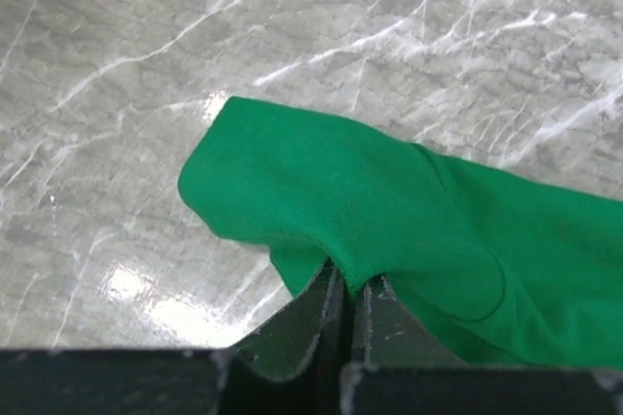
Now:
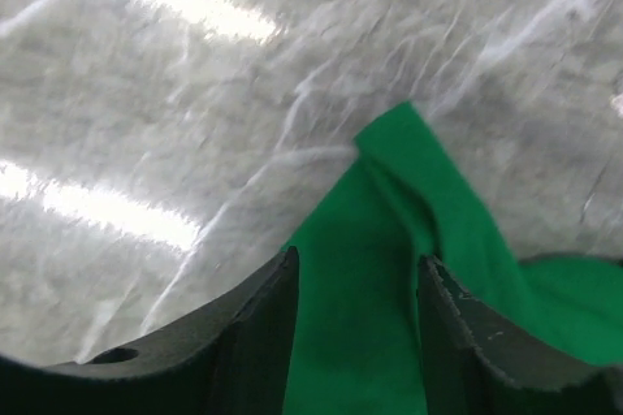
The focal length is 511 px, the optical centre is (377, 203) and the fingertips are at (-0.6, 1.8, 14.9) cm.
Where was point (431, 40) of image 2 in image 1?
[505, 118]
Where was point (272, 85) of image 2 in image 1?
[402, 131]
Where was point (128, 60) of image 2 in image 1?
[320, 106]
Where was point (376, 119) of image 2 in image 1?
[464, 162]
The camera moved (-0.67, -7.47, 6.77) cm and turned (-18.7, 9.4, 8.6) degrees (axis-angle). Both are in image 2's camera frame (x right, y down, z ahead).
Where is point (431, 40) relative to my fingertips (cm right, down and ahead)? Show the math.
Match in image 1: (505, 118)
Lens distortion: small
Corrected for the turn = (505, 118) rotated by (18.7, -9.4, -8.6) degrees = (400, -79)
Parallax in y = -79 - 40 = -119 px
Pixels from centre = -79 - 203 = -282 px
Depth = (focal length · move down - pixels from centre · move ahead) / parallax = (511 · (-7.47) - (-282) · 6.77) / (-119) = (-3817.17 - (-1909.14)) / (-119) = -1908.03 / (-119) = 16.0 cm
Right of the camera = (x - centre x) · depth / focal length = (431 - 377) · 16.0 / 511 = 1.7 cm
Down from the camera = (y - centre y) · depth / focal length = (40 - 203) · 16.0 / 511 = -5.1 cm
Offset = (right, down, depth) - fingertips = (1.7, -5.1, 16.0) - (-0.6, 1.8, 14.9) = (2.3, -6.9, 1.1) cm
Between the fingers? no
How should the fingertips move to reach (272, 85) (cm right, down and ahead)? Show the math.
Match in image 1: (402, 131)
Lens distortion: small
Corrected for the turn = (402, 131) rotated by (18.7, -9.4, -8.6) degrees = (289, -52)
Parallax in y = -52 - 85 = -137 px
Pixels from centre = -52 - 203 = -255 px
Depth = (focal length · move down - pixels from centre · move ahead) / parallax = (511 · (-7.47) - (-255) · 6.77) / (-137) = (-3817.17 - (-1726.35)) / (-137) = -2090.82 / (-137) = 15.3 cm
Right of the camera = (x - centre x) · depth / focal length = (272 - 377) · 15.3 / 511 = -3.1 cm
Down from the camera = (y - centre y) · depth / focal length = (85 - 203) · 15.3 / 511 = -3.5 cm
Offset = (right, down, depth) - fingertips = (-3.1, -3.5, 15.3) - (-0.6, 1.8, 14.9) = (-2.5, -5.3, 0.4) cm
Between the fingers? no
